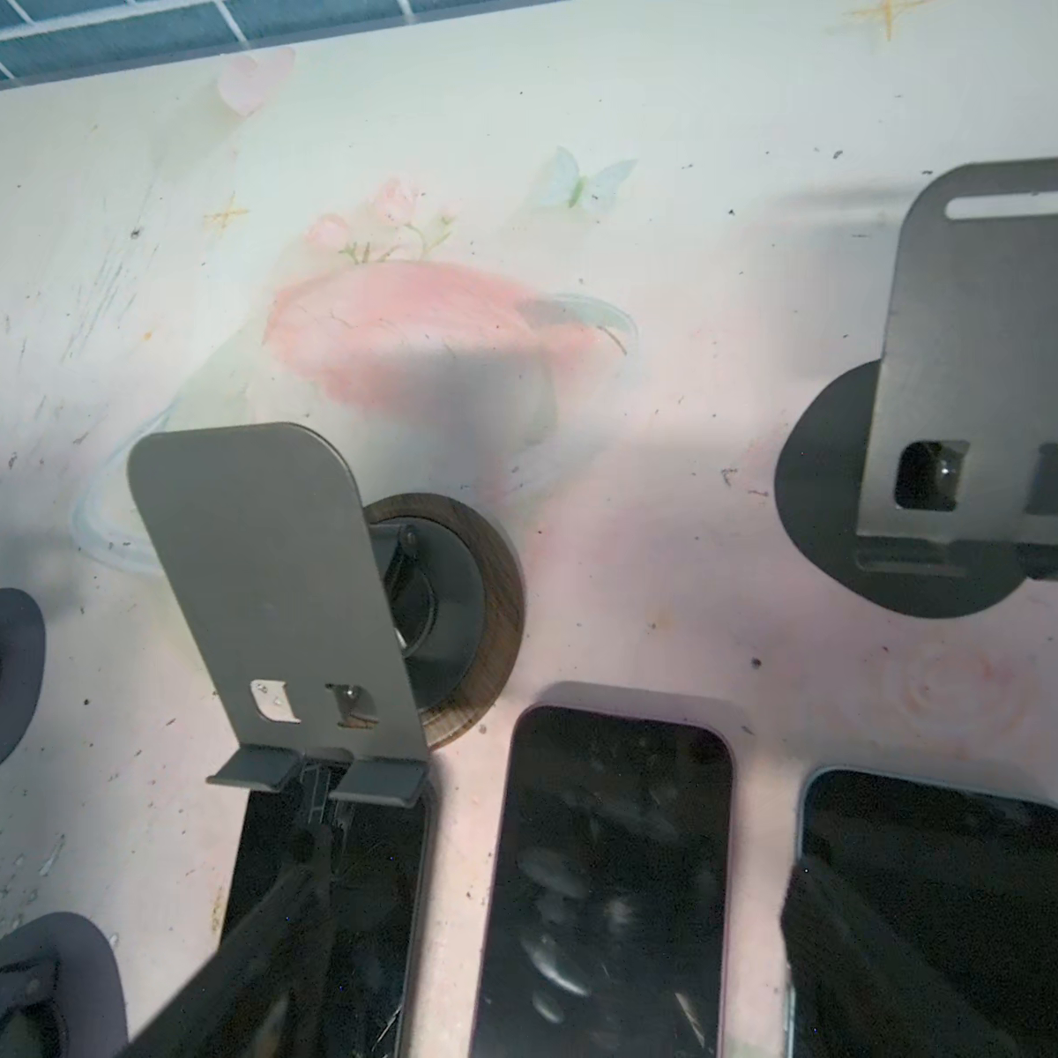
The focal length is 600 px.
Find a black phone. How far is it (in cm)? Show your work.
Pixel: (606, 923)
Edge pixels: (494, 880), (724, 896)
Apparent span = √((724 - 494)² + (896 - 880)²) = 231 px
Actual span ≈ 7.0 cm
Distance from the camera = focal length · actual span / apparent span = 600 · 7.0 / 231 = 18.2 cm
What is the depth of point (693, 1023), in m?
0.168
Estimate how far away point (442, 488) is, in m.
0.244
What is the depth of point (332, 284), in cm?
29.2
